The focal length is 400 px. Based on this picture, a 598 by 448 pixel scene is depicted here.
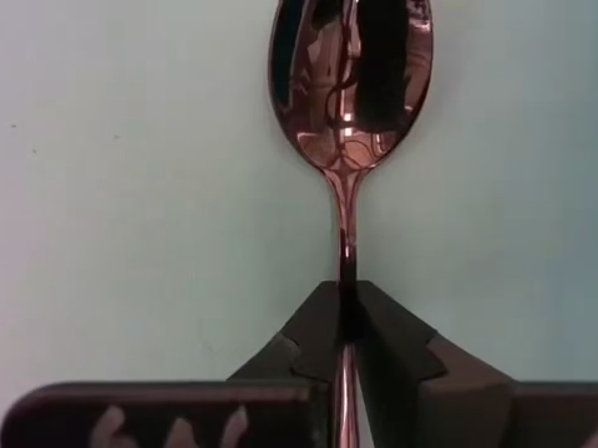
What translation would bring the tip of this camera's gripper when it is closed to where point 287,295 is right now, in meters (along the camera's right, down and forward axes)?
(-0.016, -0.003, -0.014)

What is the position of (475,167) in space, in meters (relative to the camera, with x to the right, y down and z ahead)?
(0.042, -0.013, 0.094)

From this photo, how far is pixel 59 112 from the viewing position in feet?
0.288

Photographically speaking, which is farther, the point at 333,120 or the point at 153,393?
the point at 333,120

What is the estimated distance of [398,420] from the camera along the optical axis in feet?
0.211

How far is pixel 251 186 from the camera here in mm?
91

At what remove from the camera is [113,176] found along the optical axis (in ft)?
0.291

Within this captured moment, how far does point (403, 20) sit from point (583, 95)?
0.048m

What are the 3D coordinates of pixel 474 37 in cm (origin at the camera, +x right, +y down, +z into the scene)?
(4.0, -4.2, 9.0)

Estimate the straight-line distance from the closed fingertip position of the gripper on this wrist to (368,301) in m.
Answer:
0.022

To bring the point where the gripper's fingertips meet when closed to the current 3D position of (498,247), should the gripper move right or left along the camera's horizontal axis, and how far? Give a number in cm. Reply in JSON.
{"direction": "right", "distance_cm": 3.6}

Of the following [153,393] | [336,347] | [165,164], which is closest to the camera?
[153,393]

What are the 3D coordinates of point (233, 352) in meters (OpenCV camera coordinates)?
(-0.015, 0.030, 0.095)

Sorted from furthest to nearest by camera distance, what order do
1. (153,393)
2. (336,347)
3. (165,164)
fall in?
1. (165,164)
2. (336,347)
3. (153,393)

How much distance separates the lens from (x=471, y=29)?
9.0 centimetres

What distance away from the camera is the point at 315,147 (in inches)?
3.56

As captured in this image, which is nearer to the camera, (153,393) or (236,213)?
(153,393)

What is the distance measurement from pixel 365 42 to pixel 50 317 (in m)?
0.093

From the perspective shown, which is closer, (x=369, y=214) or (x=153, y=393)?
(x=153, y=393)

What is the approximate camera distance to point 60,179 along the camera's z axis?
0.089 meters

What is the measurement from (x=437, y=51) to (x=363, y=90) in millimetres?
20

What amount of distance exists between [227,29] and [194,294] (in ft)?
0.194

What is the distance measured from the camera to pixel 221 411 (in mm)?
35

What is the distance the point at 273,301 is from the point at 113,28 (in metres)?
0.069

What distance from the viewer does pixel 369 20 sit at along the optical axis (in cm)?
8.7

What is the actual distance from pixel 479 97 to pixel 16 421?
0.325 ft
